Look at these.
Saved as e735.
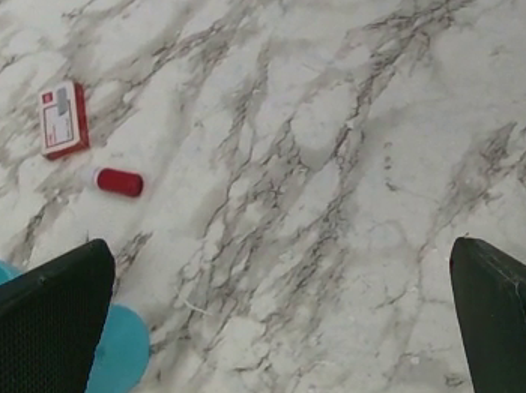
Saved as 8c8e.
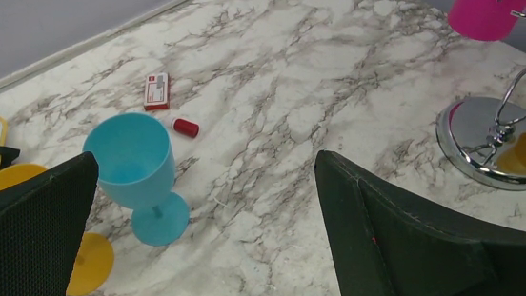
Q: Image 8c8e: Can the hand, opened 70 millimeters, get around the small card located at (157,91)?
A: Yes
